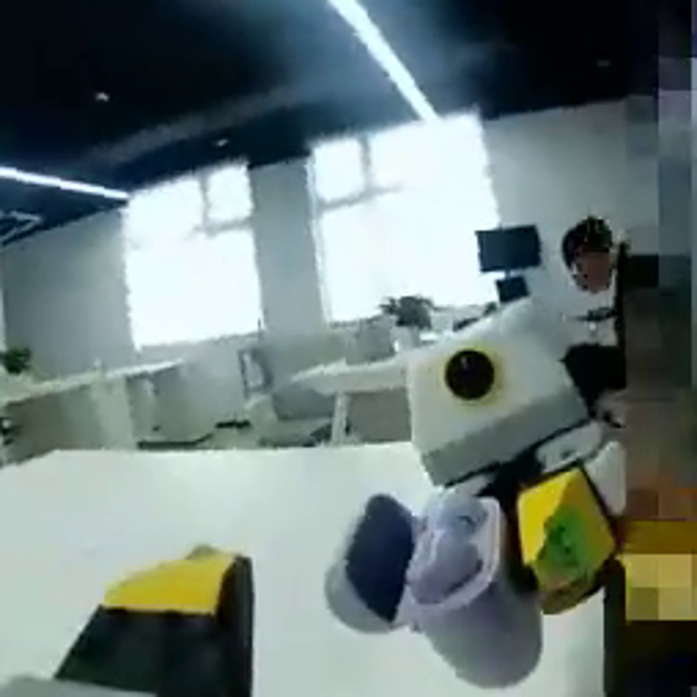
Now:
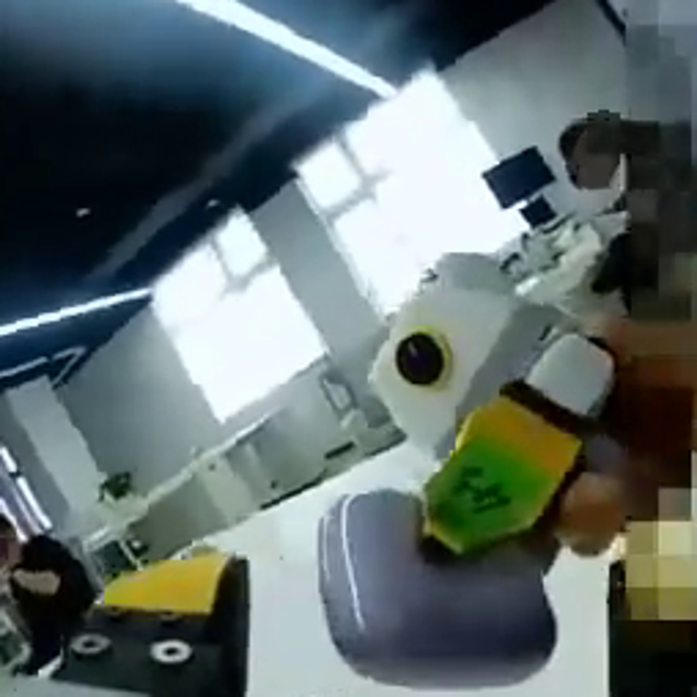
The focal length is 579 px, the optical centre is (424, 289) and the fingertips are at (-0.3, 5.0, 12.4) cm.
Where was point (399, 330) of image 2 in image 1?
[457, 342]
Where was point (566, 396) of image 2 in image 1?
[606, 491]
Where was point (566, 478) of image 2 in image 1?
[606, 558]
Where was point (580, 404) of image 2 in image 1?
[613, 503]
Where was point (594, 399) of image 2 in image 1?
[622, 501]
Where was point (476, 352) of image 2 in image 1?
[526, 392]
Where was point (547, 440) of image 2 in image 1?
[596, 519]
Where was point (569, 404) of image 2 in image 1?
[606, 498]
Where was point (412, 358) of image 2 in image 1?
[463, 370]
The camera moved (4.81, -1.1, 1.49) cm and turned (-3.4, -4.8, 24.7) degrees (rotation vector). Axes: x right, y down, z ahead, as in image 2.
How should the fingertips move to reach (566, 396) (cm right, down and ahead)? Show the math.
Match in image 1: (606, 491)
Lens distortion: too large to triangulate
Estimated depth ~ 16.2 cm
Right of the camera ~ 4.1 cm
Down from the camera ~ 3.1 cm
Offset = (right, down, depth) - fingertips = (4.1, 3.1, 16.2) - (-0.3, 5.0, 12.4) = (4.4, -1.9, 3.8) cm
Would the fingertips close on that exact spot? no
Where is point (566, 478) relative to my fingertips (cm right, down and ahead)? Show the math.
Match in image 1: (606, 558)
Lens distortion: too large to triangulate
Estimated depth ~ 14.3 cm
Right of the camera ~ 3.7 cm
Down from the camera ~ 5.0 cm
Offset = (right, down, depth) - fingertips = (3.7, 5.0, 14.3) - (-0.3, 5.0, 12.4) = (4.0, 0.0, 1.9) cm
Would the fingertips close on that exact spot? no
